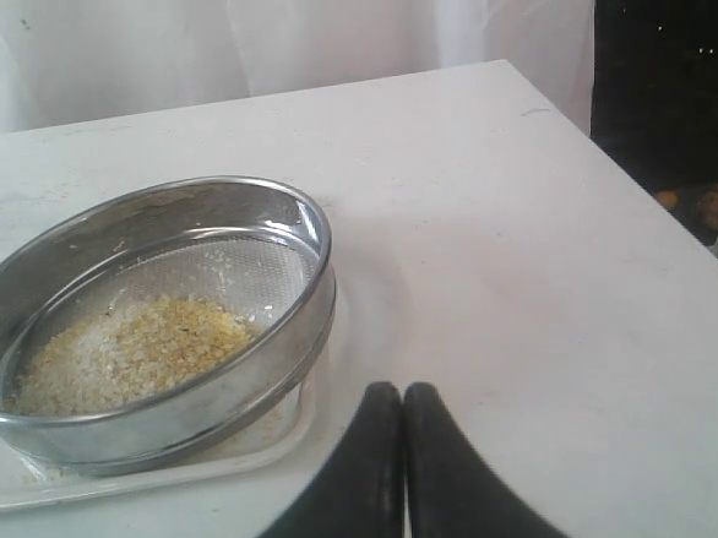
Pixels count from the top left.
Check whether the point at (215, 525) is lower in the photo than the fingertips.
yes
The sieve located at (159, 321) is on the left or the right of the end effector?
left
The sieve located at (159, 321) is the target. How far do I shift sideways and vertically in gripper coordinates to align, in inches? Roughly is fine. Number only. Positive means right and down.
(-5, 3)
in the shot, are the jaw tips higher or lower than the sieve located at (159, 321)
lower
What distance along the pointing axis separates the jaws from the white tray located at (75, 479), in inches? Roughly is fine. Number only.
6
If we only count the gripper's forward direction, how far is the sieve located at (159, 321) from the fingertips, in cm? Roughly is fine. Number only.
23
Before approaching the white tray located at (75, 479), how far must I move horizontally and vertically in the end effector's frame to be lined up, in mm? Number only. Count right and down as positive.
(-154, 126)
